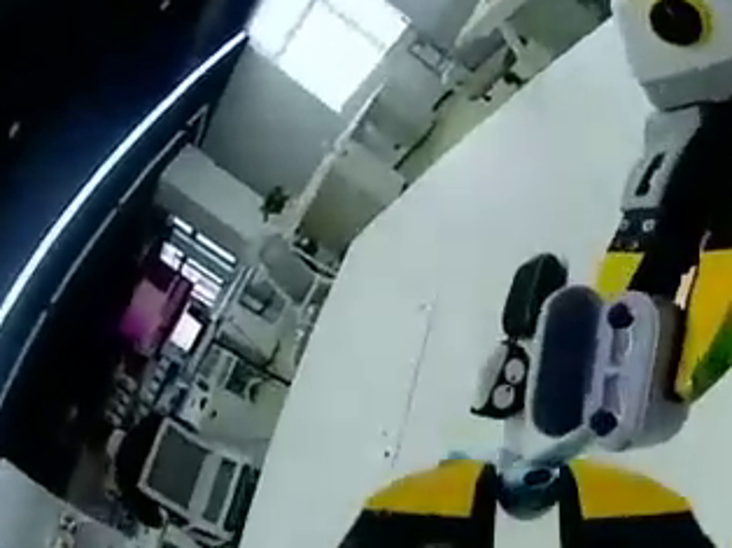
[request] Does the camera see the surface at 362,360 at a greater distance than the surface at 723,19? True or false?
[reply] true
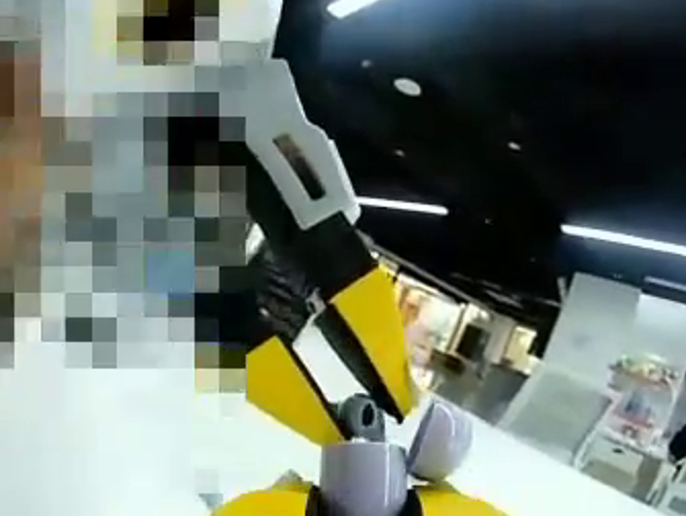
[request] Does the camera see the surface at 629,441 at a greater distance than the surface at 445,295? True or false?
[reply] false
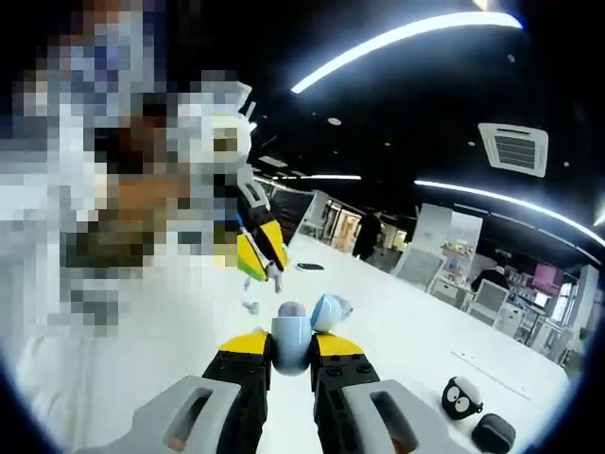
[request] Does the camera see the surface at 310,82 at a greater distance than the surface at 394,329? True or false?
[reply] true
